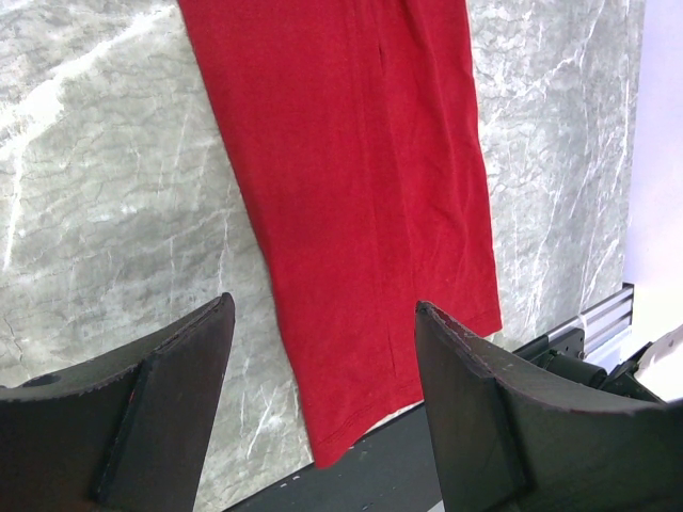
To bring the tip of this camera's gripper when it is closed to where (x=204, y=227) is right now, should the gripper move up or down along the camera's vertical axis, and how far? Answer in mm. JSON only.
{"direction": "up", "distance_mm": 36}

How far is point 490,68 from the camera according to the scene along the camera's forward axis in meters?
0.384

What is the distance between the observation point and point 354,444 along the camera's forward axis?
0.345 metres

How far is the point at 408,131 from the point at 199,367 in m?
0.259

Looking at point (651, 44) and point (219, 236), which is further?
point (651, 44)

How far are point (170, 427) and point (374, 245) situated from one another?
0.237 meters

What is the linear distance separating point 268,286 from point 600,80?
505 millimetres

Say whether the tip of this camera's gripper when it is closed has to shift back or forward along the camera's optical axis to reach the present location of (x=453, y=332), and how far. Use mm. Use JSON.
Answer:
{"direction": "back", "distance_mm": 39}

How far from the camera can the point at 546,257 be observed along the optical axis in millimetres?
496

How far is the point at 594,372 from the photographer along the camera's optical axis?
0.457 m

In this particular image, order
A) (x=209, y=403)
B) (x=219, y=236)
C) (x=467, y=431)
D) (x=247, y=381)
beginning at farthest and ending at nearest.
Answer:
(x=247, y=381) → (x=219, y=236) → (x=209, y=403) → (x=467, y=431)

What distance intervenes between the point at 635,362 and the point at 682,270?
31.1cm

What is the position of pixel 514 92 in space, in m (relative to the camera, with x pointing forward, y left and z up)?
(0.412, -0.174, 0.166)

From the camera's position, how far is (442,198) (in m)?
0.353

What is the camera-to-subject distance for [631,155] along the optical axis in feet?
1.989

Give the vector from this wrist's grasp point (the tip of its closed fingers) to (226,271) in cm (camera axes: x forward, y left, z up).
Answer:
(10.9, 6.4, 1.0)

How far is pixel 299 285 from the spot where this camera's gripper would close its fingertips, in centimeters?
13.9

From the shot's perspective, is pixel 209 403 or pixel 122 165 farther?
pixel 122 165

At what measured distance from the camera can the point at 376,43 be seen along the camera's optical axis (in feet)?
0.950

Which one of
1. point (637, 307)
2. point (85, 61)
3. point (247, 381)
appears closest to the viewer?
point (85, 61)

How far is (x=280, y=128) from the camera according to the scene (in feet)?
0.856

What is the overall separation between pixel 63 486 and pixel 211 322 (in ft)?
0.207

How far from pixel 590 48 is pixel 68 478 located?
61.6 centimetres

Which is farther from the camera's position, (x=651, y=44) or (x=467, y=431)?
(x=651, y=44)

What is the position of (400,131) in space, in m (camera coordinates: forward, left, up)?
(0.316, -0.046, 0.096)

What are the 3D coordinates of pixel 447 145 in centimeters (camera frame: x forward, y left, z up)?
(34.0, -8.8, 9.2)

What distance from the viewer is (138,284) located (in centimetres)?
22.8
